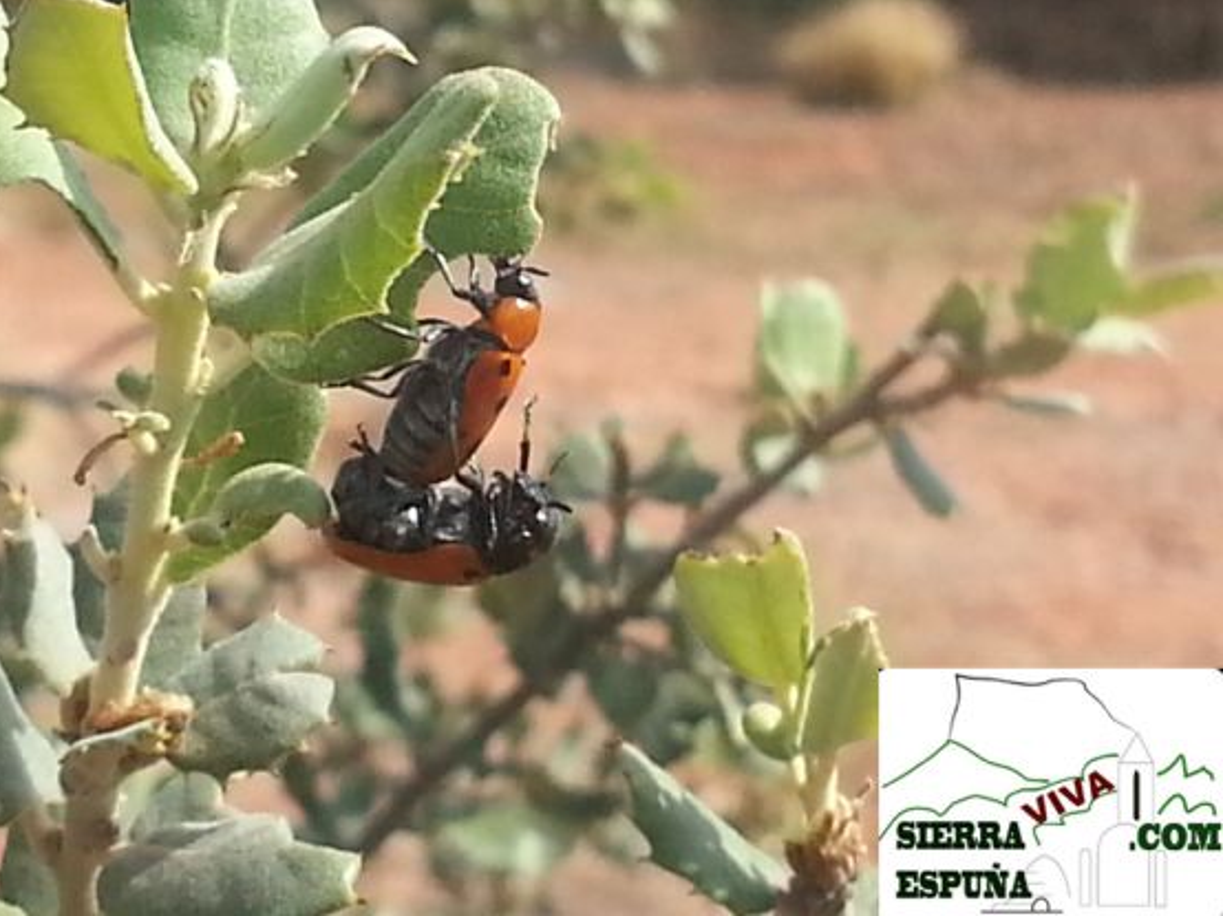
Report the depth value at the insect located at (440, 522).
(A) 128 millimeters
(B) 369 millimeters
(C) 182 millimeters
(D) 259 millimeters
(C) 182 millimeters
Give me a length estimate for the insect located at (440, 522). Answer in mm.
11 millimeters
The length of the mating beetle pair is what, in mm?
16 millimeters
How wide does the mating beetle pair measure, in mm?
10 millimeters
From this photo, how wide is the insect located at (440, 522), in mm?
5 millimeters
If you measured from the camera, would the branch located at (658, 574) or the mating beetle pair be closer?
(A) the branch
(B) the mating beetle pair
(B) the mating beetle pair
